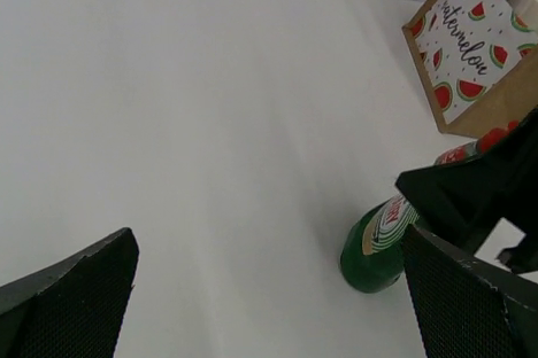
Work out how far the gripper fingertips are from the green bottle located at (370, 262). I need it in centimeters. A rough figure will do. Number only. 26
